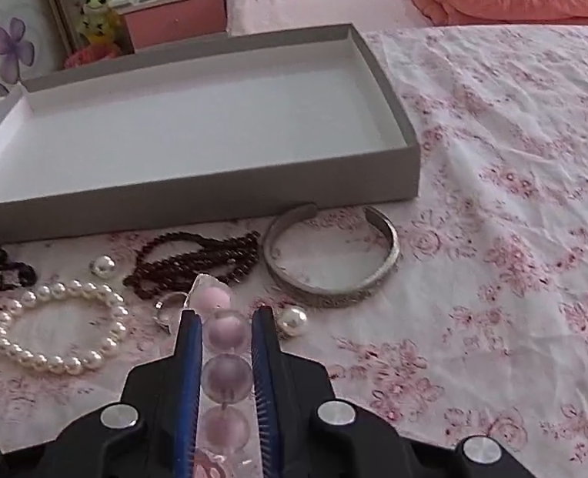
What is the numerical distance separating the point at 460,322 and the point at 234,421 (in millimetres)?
123

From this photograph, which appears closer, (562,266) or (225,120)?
(562,266)

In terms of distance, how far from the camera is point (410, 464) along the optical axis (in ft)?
0.228

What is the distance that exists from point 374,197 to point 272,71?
19.4 cm

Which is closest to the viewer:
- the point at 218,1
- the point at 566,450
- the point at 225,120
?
the point at 566,450

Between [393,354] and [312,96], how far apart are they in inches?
8.88

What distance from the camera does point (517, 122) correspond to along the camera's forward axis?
30.4 centimetres

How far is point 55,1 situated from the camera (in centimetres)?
192.5

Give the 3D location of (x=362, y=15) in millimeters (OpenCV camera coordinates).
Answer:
(226, -671, 1322)

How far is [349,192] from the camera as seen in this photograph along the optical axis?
25.2cm

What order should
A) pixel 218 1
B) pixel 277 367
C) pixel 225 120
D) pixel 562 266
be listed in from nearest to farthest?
pixel 277 367
pixel 562 266
pixel 225 120
pixel 218 1

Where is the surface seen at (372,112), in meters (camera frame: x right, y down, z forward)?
(0.057, -0.088, 0.327)

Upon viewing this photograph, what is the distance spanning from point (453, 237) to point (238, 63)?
0.260m

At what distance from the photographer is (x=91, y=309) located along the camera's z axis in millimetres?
226

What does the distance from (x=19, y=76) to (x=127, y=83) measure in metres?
1.643

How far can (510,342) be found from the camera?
0.621 ft

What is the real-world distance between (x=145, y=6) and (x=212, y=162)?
5.912 feet

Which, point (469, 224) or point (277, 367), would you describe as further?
point (469, 224)

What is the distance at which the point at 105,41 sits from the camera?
1941mm

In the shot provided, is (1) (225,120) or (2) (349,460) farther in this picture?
(1) (225,120)

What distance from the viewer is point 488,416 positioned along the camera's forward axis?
16.7cm

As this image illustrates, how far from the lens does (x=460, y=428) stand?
16.6cm

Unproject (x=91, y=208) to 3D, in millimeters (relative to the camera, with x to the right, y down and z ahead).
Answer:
(-113, -16, 249)
